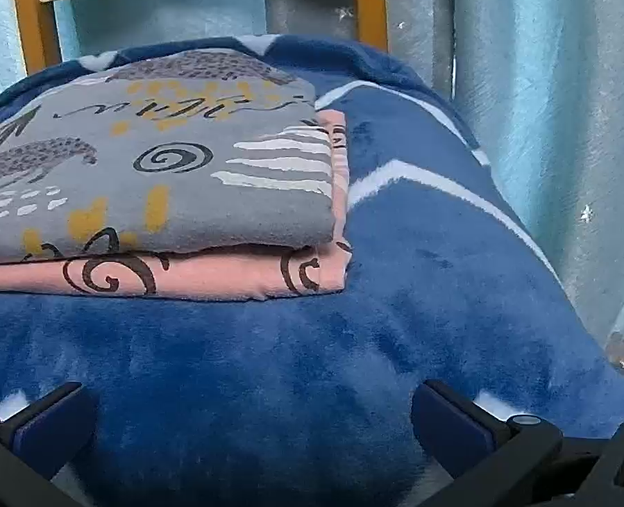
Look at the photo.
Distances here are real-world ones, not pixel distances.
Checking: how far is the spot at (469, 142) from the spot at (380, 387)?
My estimate is 246 mm.
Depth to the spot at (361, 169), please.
That's 267 mm.
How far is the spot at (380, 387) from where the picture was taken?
Approximately 151 mm.
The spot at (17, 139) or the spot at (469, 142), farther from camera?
The spot at (469, 142), by depth.
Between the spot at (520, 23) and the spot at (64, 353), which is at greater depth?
The spot at (520, 23), I'd say.
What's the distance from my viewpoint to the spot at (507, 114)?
The spot at (507, 114) sits about 492 mm away.
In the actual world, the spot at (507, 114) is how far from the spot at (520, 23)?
approx 96 mm
